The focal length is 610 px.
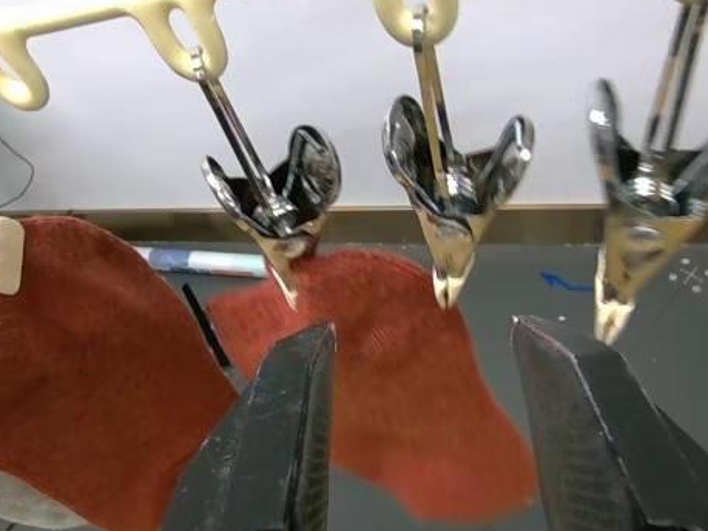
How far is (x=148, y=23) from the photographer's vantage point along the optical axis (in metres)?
0.147

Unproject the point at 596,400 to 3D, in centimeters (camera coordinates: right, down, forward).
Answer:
(2.9, 1.6, 7.1)

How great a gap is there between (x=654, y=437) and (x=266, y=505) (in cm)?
4.3

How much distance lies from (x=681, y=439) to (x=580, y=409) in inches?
0.47

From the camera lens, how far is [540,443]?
9.2cm

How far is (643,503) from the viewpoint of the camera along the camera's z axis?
0.059m

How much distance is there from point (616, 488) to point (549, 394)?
2.5 cm

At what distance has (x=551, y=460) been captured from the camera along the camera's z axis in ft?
0.283

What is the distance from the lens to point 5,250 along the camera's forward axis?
0.211 metres

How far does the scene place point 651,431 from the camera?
67mm

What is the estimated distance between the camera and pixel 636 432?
0.067 meters

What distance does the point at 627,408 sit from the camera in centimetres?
7.0

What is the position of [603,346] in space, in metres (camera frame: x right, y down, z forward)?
(0.034, 0.011, 0.081)

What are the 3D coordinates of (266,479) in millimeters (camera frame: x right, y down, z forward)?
(-9, 23, 64)

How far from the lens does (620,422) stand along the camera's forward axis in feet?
0.223
